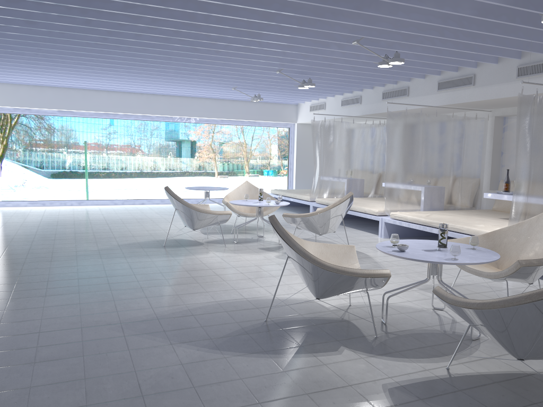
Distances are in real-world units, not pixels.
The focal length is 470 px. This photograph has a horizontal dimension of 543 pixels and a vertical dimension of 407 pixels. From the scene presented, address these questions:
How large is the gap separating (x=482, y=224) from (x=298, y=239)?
2980mm

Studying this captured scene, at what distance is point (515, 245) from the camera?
400cm

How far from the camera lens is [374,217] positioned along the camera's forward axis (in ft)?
23.3

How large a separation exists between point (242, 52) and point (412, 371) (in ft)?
14.8

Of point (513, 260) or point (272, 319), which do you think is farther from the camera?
point (513, 260)

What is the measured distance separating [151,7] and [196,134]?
8161mm

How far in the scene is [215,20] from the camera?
15.4ft

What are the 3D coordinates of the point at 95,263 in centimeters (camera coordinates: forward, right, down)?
(493, -184, 63)

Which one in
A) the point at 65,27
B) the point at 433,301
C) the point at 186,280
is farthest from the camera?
the point at 65,27

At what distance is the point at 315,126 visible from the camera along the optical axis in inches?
348

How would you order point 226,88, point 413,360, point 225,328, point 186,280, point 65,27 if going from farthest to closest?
1. point 226,88
2. point 65,27
3. point 186,280
4. point 225,328
5. point 413,360

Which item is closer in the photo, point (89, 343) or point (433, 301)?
point (89, 343)

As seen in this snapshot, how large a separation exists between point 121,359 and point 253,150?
10867 millimetres

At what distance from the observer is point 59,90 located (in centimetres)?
958

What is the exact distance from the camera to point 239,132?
1304 centimetres

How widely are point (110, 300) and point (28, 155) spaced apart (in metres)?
8.80

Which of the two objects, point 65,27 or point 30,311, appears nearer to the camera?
point 30,311

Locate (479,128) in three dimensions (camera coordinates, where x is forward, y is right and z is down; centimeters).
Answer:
(751, 333, -120)

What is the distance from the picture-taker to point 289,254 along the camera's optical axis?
10.5ft

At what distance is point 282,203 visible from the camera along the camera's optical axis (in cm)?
628

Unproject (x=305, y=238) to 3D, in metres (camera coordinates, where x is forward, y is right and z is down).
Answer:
(6.77, 0.49, 0.50)

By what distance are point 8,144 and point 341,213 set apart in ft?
28.7

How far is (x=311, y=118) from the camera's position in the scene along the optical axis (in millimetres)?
11063
